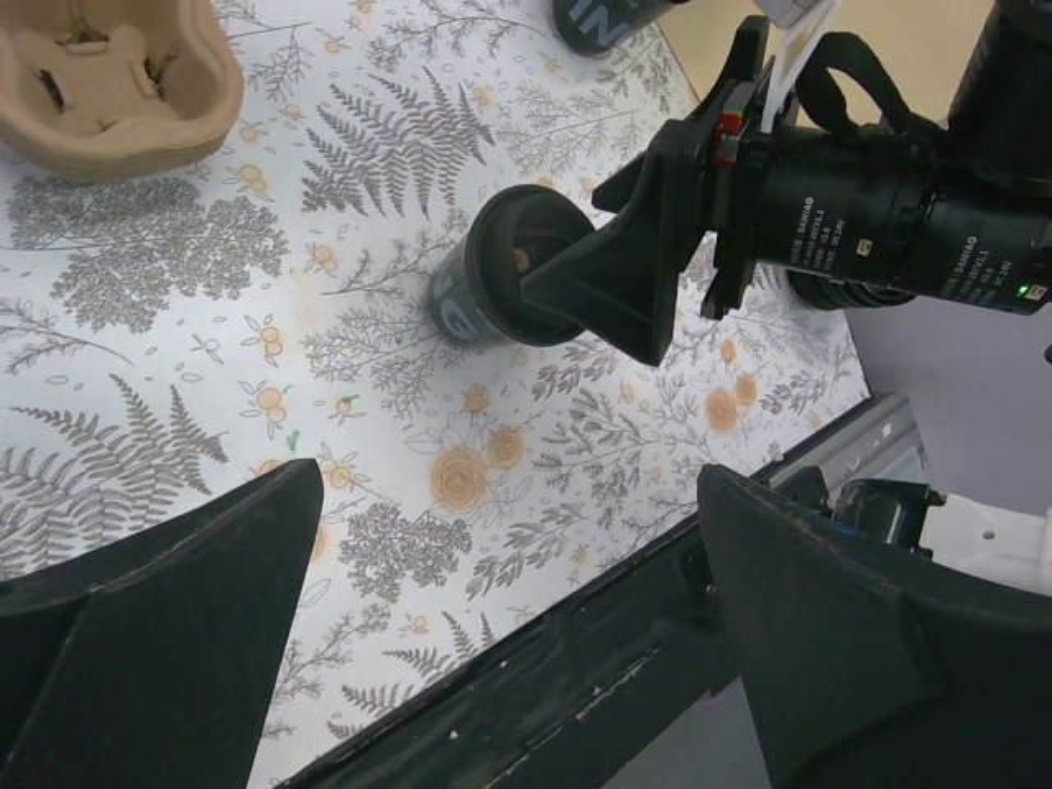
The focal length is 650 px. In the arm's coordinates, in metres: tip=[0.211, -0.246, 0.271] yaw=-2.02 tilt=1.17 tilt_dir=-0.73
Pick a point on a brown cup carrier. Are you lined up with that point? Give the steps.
Brown cup carrier: pixel (119, 89)
Spot straight below the gripper: (260, 508)
Error right in the picture ≈ -0.094 m
Error up in the picture ≈ 0.204 m
Picture right, in the arm's axes = (cos(yaw), sin(yaw)) = (cos(-2.02), sin(-2.02)) = (-0.434, -0.901)
Picture up, in the arm's axes = (-sin(yaw), cos(yaw)) = (0.901, -0.434)
Move = error right * picture right + error up * picture up = -0.094 * (-0.434, -0.901) + 0.204 * (0.901, -0.434) = (0.225, -0.004) m
New position = tip + move = (0.211, -0.246) + (0.225, -0.004) = (0.436, -0.250) m
Distance to move = sqrt(0.225^2 + (-0.004)^2) = 0.225 m
Lined up (within 0.02 m)? 0.225 >= 0.02, so no
